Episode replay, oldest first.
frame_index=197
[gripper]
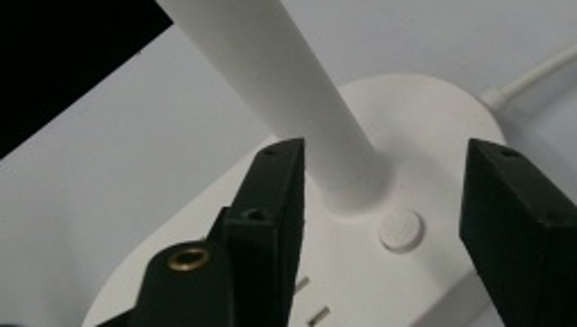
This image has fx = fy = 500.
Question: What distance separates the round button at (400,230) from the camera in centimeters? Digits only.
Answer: 15.5

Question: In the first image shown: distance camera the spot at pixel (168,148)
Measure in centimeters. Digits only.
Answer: 28.9

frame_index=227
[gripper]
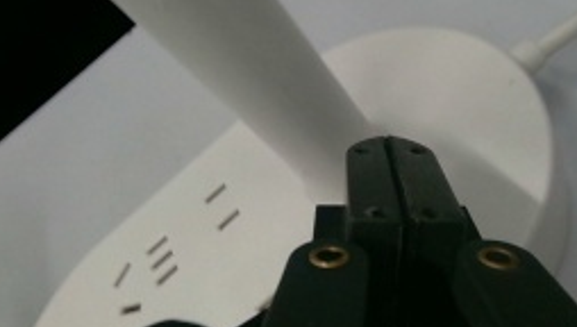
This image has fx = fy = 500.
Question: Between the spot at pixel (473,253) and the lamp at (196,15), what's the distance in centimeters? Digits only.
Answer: 5.7

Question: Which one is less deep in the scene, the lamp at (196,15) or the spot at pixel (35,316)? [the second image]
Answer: lamp at (196,15)

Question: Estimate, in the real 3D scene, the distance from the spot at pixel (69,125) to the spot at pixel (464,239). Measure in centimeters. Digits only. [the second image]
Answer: 28.6

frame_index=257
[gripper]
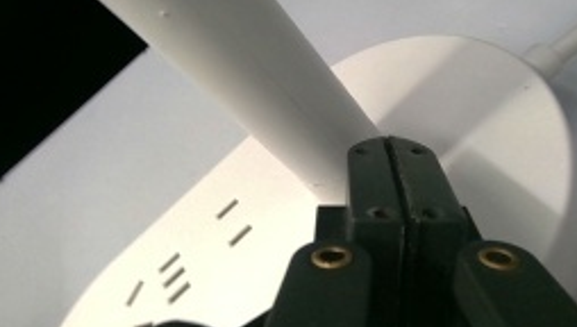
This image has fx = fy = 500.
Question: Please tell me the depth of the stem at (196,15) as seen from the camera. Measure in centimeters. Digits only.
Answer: 8.0

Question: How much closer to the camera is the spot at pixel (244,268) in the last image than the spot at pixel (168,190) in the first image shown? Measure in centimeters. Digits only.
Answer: 13.1

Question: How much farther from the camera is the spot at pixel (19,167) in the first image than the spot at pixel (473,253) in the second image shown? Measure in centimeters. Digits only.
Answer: 28.8

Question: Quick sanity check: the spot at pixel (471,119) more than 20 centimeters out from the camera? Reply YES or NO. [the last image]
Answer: NO.

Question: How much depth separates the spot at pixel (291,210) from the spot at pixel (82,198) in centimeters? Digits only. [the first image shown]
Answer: 21.8

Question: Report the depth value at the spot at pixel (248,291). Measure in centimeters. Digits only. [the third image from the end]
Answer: 7.4

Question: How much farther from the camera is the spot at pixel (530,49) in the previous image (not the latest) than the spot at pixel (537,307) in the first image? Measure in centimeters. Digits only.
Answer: 7.0

